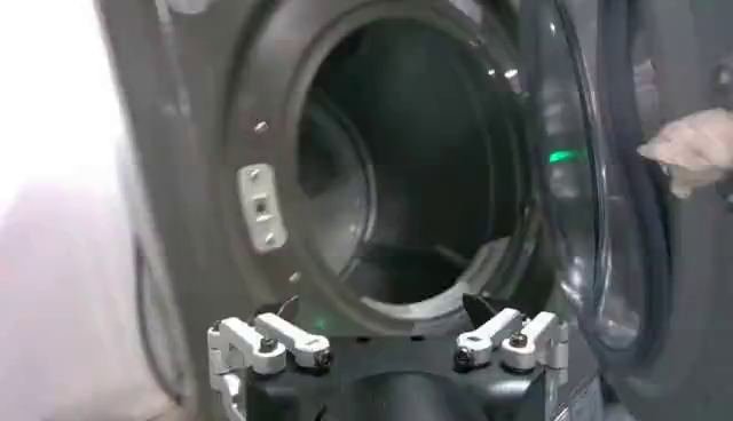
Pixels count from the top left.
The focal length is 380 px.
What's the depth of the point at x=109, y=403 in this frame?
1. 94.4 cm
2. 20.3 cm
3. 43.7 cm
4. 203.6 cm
1. 94.4 cm
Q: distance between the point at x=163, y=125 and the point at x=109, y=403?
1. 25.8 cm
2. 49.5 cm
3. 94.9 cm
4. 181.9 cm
3. 94.9 cm
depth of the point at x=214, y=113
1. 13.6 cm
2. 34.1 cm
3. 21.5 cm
2. 34.1 cm
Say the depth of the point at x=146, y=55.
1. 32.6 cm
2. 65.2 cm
1. 32.6 cm
